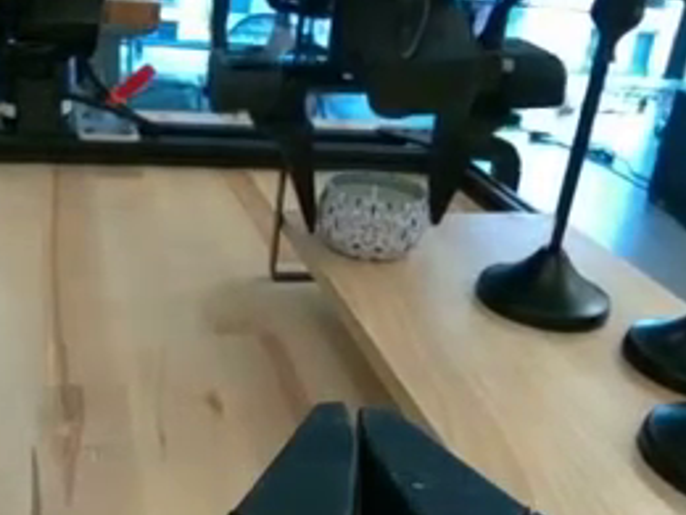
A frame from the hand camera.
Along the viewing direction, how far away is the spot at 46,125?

0.709 m

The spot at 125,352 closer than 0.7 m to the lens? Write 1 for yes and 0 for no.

1

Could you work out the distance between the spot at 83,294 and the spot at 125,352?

0.073 m

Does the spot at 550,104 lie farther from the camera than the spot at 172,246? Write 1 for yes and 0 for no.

0

